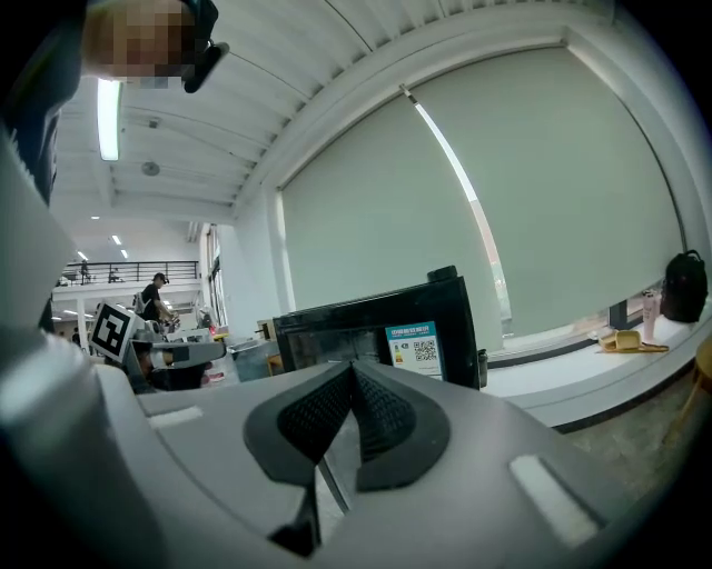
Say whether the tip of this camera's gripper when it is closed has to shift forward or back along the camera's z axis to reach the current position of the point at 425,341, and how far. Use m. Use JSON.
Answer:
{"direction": "forward", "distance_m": 0.124}

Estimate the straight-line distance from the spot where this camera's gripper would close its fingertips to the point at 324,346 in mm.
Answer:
232

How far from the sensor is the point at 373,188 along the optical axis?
1.285m

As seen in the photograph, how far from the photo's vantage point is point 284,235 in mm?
1969

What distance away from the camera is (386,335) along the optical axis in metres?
0.260

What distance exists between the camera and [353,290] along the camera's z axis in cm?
142.2

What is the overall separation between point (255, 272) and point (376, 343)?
7.394 ft

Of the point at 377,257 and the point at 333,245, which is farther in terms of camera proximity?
the point at 333,245

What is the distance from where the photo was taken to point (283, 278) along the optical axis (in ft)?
6.003

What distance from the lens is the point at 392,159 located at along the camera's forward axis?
1178mm

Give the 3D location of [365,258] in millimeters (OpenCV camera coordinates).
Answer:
(98, -180, 1348)

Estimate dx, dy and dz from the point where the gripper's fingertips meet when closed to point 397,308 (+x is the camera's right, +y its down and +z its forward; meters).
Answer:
(0.075, -0.010, 0.144)

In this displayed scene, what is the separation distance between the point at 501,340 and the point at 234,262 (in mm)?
3552

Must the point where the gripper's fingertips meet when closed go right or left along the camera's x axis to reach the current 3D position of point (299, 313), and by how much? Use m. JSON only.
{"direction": "left", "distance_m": 0.107}

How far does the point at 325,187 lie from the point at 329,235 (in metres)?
0.533

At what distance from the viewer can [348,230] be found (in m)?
1.434

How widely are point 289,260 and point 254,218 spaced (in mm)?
929

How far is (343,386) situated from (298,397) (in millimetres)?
36

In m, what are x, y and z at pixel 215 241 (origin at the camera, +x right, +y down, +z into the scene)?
(-3.644, -1.030, 3.665)

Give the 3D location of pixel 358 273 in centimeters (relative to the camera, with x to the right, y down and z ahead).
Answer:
(4.5, -5.5, 138.8)

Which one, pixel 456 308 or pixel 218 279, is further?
pixel 218 279

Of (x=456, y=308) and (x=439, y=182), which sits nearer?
(x=456, y=308)

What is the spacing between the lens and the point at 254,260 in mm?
2084

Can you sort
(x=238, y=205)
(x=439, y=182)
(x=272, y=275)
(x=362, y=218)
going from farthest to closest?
(x=238, y=205) → (x=272, y=275) → (x=362, y=218) → (x=439, y=182)

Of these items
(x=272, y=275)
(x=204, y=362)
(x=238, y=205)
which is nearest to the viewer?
(x=204, y=362)

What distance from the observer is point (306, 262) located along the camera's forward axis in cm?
173.8

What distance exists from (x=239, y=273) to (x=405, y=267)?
253.2 cm
